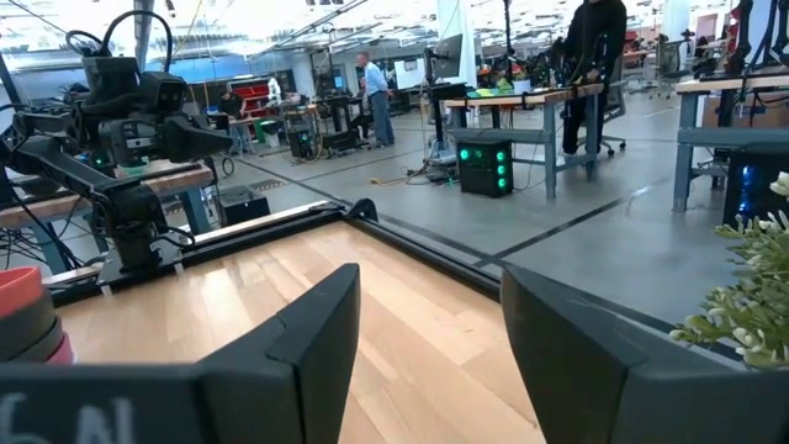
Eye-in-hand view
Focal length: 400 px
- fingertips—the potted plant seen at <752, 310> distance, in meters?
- about 0.153m
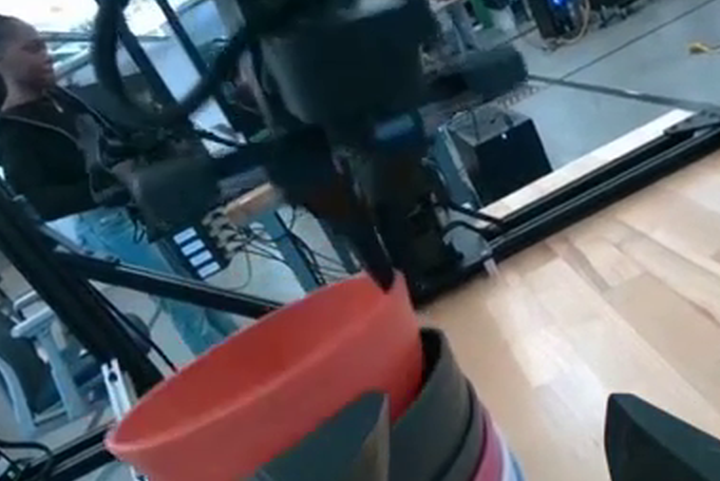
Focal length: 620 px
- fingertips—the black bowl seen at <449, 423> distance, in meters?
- about 0.154m
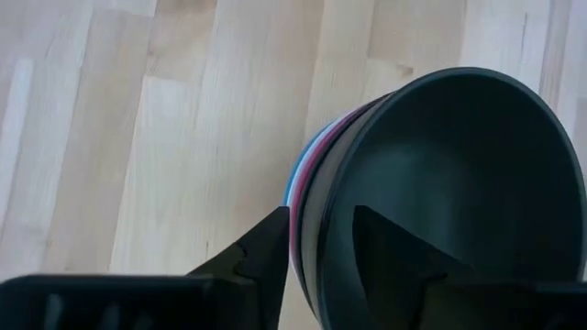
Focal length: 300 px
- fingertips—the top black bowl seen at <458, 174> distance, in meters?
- about 0.103m
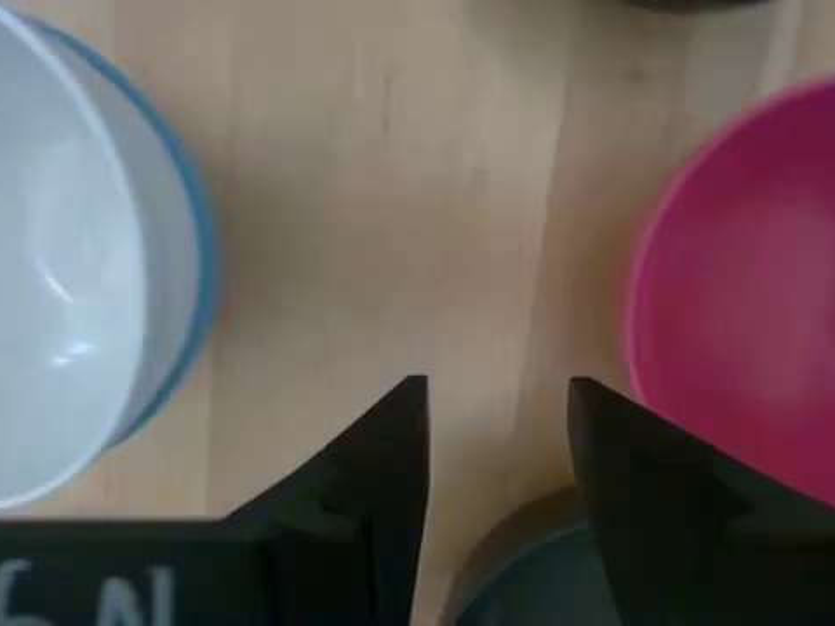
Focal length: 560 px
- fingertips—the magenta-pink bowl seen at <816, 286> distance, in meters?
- about 0.199m
